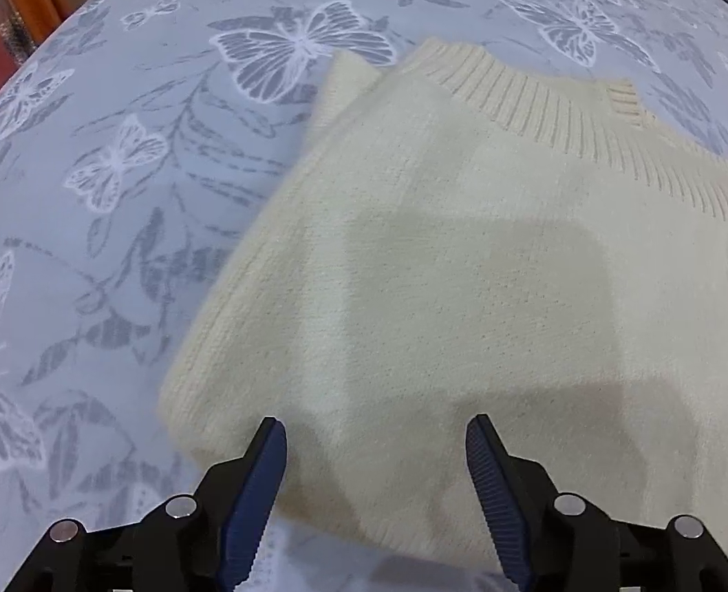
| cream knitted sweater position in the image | (512, 279) |
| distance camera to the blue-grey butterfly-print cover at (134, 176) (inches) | 8 |
